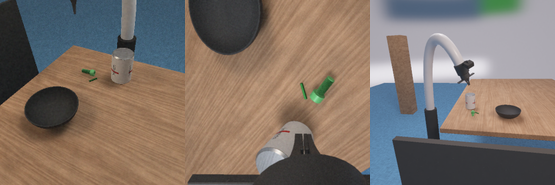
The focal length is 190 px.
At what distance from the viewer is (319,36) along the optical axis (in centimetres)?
32.7

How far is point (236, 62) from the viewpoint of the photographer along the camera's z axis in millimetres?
425

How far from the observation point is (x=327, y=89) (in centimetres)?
33.0

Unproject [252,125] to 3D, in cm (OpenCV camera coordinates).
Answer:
(-5.7, 7.7, 45.6)

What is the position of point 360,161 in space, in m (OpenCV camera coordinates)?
(0.160, 0.132, 0.358)

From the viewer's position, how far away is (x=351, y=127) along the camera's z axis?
0.347 meters

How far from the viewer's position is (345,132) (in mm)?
356

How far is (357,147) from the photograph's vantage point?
352 millimetres

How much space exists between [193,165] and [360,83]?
56.0 cm

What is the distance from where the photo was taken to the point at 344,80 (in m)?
0.328

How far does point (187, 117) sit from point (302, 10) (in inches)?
16.79

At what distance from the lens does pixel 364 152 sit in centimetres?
35.0

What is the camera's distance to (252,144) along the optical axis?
1.560ft

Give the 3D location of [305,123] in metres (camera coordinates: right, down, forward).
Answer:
(0.058, 0.064, 0.390)
